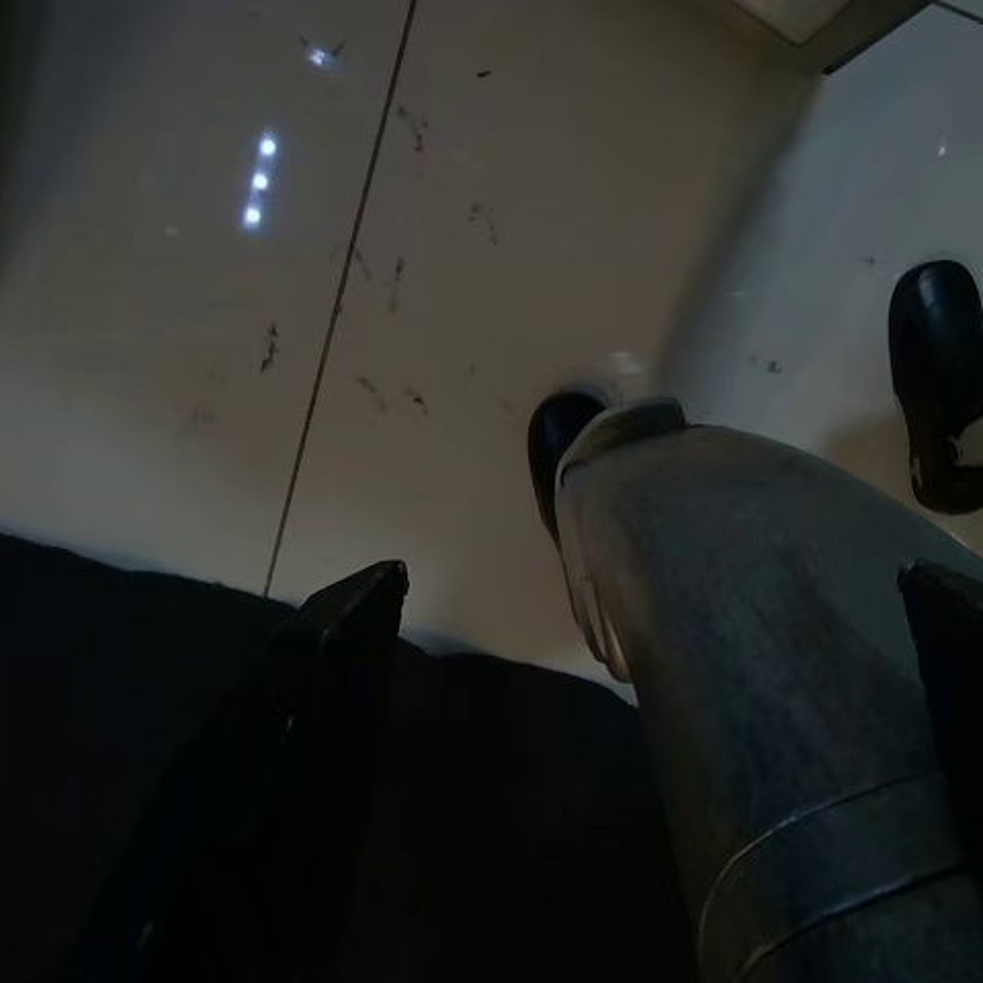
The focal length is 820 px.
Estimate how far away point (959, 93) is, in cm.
57.9
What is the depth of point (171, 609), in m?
0.598
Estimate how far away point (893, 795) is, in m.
0.104
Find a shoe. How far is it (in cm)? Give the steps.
Pixel: (945, 383)
Opposite edges: (929, 265), (974, 508)
Size in the image = √((974 − 929)² + (508 − 265)²) = 247 px
Physical size ≈ 19.0 cm
Depth = focal length × physical size ÷ size in the image = 820 × 19.0 ÷ 247 = 63.1 cm
